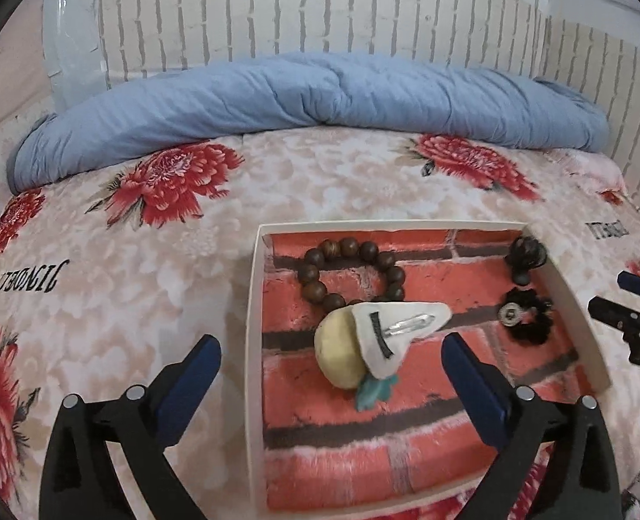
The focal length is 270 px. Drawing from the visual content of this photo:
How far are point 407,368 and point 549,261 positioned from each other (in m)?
0.228

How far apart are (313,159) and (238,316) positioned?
29.3cm

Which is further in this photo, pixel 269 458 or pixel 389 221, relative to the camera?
pixel 389 221

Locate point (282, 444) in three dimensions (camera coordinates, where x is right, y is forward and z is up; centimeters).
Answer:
(-2.7, 15.1, -12.5)

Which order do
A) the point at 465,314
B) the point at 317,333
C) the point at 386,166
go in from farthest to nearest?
1. the point at 386,166
2. the point at 465,314
3. the point at 317,333

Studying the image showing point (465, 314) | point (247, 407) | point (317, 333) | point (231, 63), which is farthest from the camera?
point (231, 63)

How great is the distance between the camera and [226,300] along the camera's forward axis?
232 mm

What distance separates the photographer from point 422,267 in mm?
262

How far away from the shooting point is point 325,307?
8.58 inches

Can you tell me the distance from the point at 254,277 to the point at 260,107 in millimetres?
408

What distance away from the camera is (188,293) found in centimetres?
23.5

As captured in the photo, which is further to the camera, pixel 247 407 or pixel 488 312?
pixel 488 312

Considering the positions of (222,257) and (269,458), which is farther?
(222,257)

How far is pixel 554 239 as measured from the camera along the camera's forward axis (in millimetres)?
286

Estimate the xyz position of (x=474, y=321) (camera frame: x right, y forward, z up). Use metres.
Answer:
(0.143, 0.218, -0.057)

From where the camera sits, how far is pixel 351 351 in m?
0.159

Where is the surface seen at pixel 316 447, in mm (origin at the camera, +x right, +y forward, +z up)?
(-4, 150, -126)

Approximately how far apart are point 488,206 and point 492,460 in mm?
333

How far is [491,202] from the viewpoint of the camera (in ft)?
1.117

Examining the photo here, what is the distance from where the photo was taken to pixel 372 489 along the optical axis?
0.127 m

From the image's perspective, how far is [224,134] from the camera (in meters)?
0.491

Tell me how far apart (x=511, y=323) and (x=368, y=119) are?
18.52 inches

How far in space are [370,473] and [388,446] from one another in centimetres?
2.4
